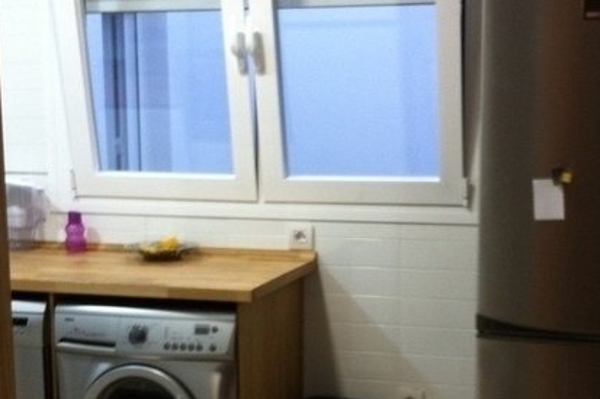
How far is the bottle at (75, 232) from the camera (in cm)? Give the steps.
Opposite edges: (75, 211), (75, 253)
True size ≈ 14.8 cm
Size in the image = 253 - 211 = 42 px
Focal length ≈ 1130 px
Distance from the camera = focal length · true size / size in the image = 1130 · 14.8 / 42 = 398.2 cm
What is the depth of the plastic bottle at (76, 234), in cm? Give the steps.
Opposite edges: (75, 211), (74, 253)
True size ≈ 14.8 cm
Size in the image = √((75 - 74)² + (253 - 211)²) = 42 px
Distance from the camera = focal length · true size / size in the image = 1130 · 14.8 / 42 = 398.2 cm
